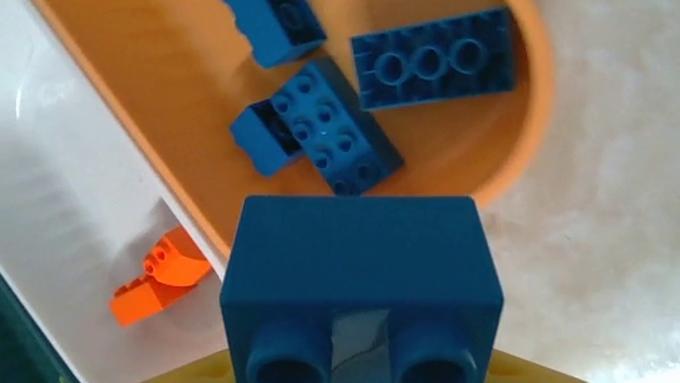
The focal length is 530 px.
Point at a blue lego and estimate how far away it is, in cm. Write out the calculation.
Pixel: (362, 303)
Endpoints: (229, 343), (492, 343)
Apparent span = 492 - 229 = 263 px
True span: about 3.1 cm
Depth = focal length * true span / apparent span = 530 * 3.1 / 263 = 6.2 cm
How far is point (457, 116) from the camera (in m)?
0.234
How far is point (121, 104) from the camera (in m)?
0.238
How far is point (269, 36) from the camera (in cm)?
22.9
